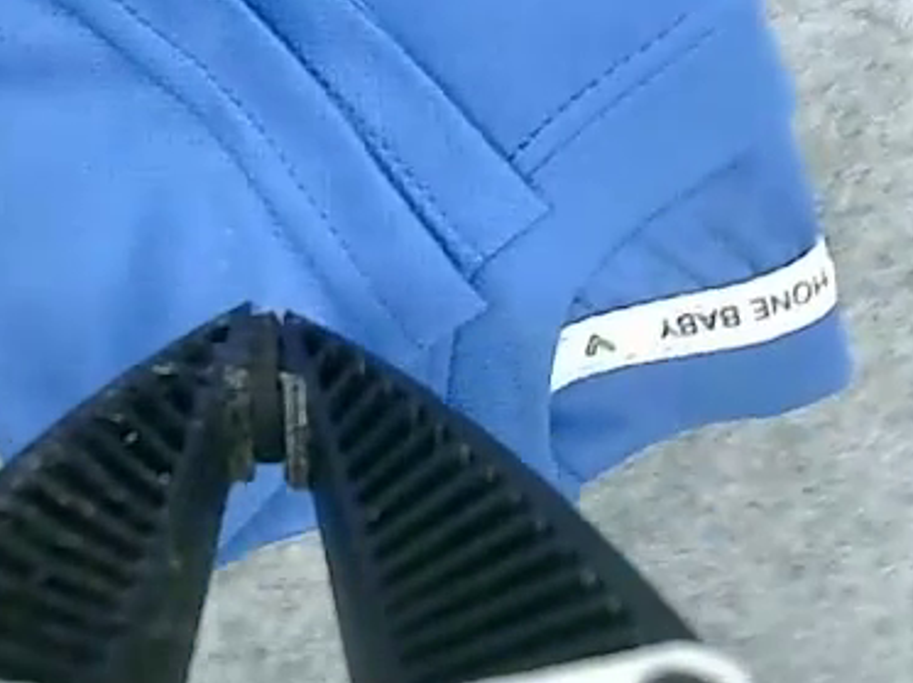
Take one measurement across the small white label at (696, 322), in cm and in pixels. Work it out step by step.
Real size ≈ 4.7 cm
Endpoints: (553, 370), (832, 278)
Apparent size = sqrt((832 - 553)^2 + (370 - 278)^2) = 294 px
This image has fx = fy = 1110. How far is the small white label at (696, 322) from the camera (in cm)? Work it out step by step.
Depth = focal length * real size / apparent size = 1110 * 4.7 / 294 = 17.7 cm
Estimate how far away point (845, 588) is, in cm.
22.2
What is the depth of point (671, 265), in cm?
17.7
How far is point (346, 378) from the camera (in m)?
0.119
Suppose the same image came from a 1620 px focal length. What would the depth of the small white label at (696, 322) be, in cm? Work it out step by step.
Depth = focal length * real size / apparent size = 1620 * 4.7 / 294 = 25.9 cm
